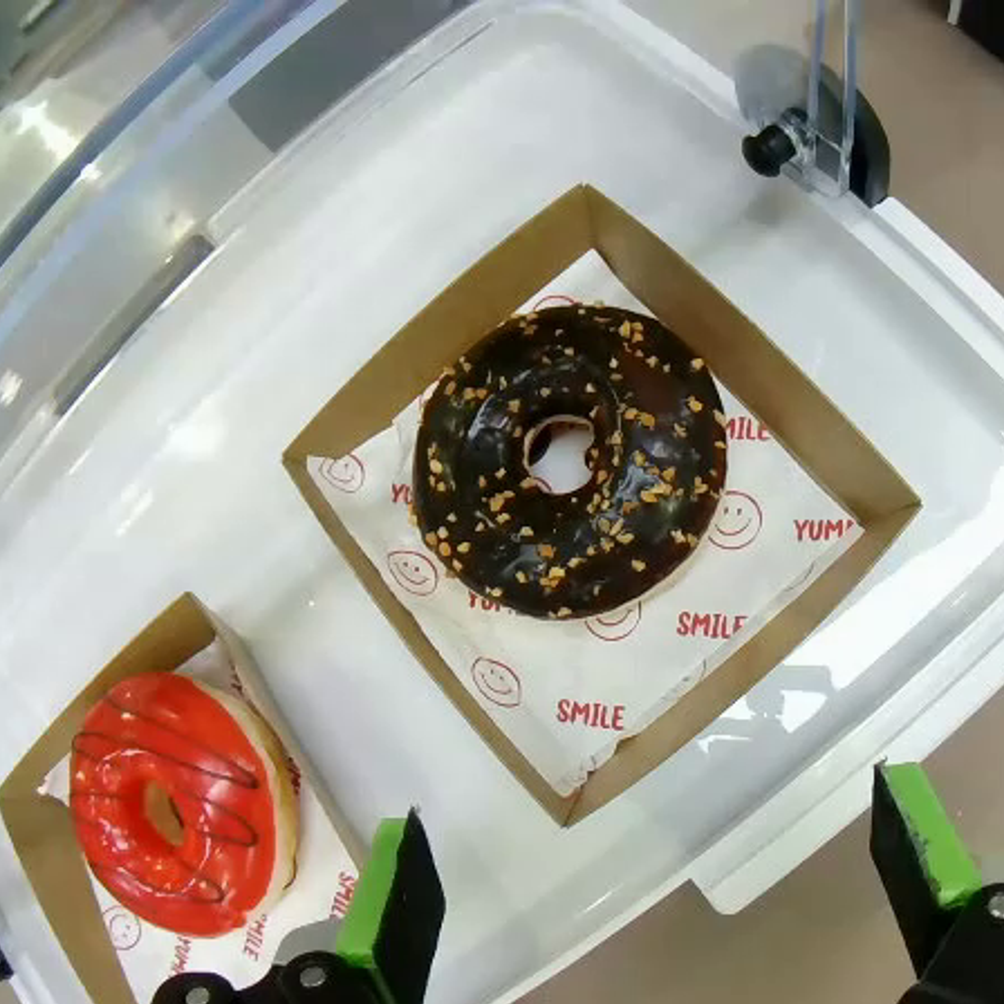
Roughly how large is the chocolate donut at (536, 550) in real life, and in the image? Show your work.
True span ≈ 8.7 cm
Edges: (570, 308), (570, 617)
Span in pixels = 617 − 308 = 309 px
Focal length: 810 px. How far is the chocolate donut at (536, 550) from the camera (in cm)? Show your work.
Distance = focal length × true span ÷ span in pixels = 810 × 8.7 ÷ 309 = 22.8 cm
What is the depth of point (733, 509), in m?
0.24
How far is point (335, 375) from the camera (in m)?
0.27
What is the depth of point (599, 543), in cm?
20.9
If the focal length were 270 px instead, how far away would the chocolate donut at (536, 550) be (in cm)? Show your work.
Distance = focal length × true span ÷ span in pixels = 270 × 8.7 ÷ 309 = 7.6 cm
